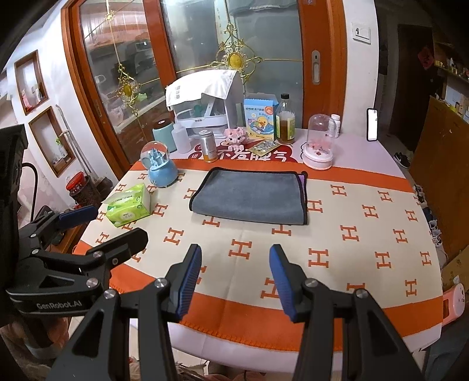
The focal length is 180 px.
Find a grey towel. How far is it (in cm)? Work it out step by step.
Location: (271, 197)
Edge pixels: (195, 192), (306, 198)
Apparent span = sqrt((306 - 195)^2 + (198 - 192)^2) = 111 px
Actual span: about 30.4 cm
Depth = focal length * actual span / apparent span = 180 * 30.4 / 111 = 49.3 cm
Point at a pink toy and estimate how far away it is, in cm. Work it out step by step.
Location: (235, 139)
Edge pixels: (225, 141), (246, 137)
Apparent span = sqrt((246 - 225)^2 + (141 - 137)^2) = 21 px
Actual span: about 8.0 cm
Depth = focal length * actual span / apparent span = 180 * 8.0 / 21 = 68.6 cm
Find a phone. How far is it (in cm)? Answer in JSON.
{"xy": [372, 114], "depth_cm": 57.1}
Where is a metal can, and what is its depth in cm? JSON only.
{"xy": [207, 139], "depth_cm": 57.4}
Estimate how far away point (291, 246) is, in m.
0.374
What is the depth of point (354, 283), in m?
0.285
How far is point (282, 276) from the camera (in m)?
0.094
